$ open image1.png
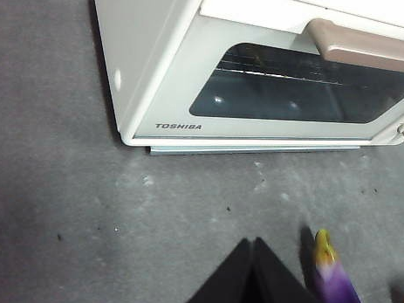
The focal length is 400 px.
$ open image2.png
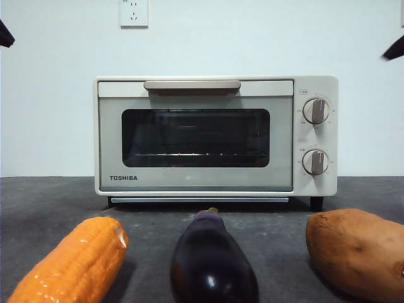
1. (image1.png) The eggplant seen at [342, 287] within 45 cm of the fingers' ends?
Yep
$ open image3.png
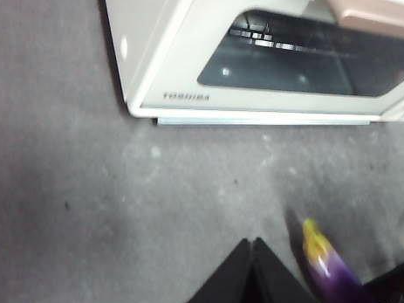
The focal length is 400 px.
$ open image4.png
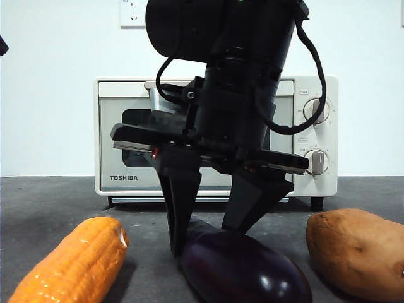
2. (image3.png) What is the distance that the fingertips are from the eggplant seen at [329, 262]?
22.6 cm
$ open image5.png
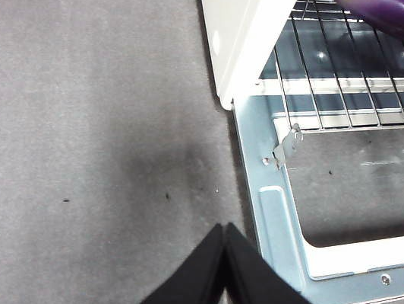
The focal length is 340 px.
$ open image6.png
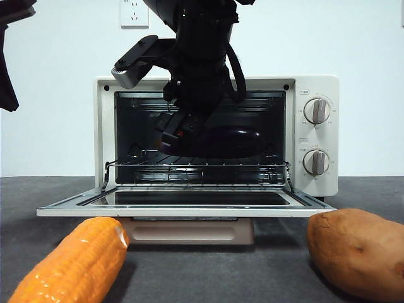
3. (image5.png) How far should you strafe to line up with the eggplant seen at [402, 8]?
Right by 11.9 cm
